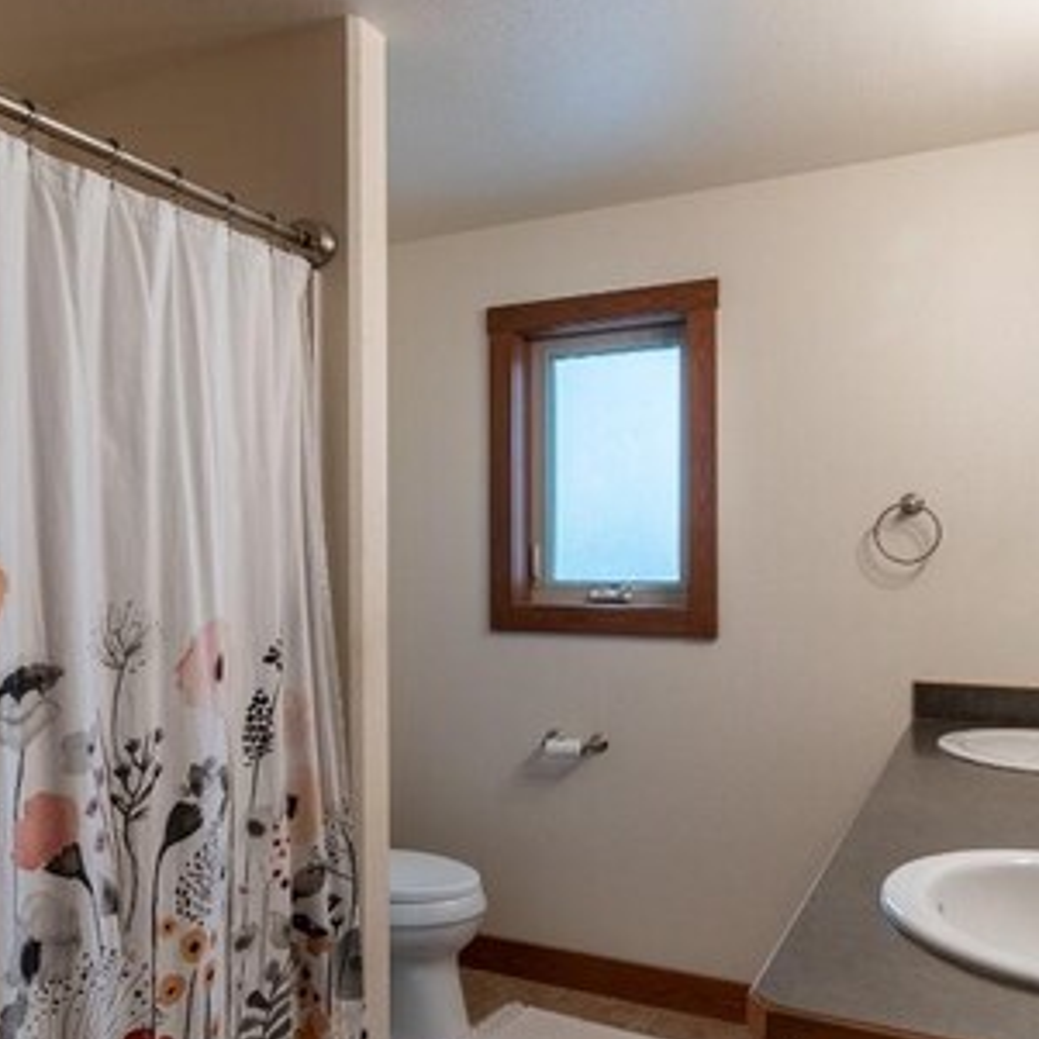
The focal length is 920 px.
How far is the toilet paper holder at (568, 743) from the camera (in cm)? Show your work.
Opposite edges: (538, 744), (608, 750)
True size: about 20.2 cm
Size in pixels = sqrt((608 - 538)^2 + (750 - 744)^2) = 70 px
Depth = focal length * true size / size in pixels = 920 * 20.2 / 70 = 265.5 cm
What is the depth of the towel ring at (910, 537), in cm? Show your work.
Opposite edges: (878, 563), (937, 511)
True size: about 19.5 cm
Size in pixels = sqrt((937 - 878)^2 + (563 - 511)^2) = 79 px
Depth = focal length * true size / size in pixels = 920 * 19.5 / 79 = 227.1 cm
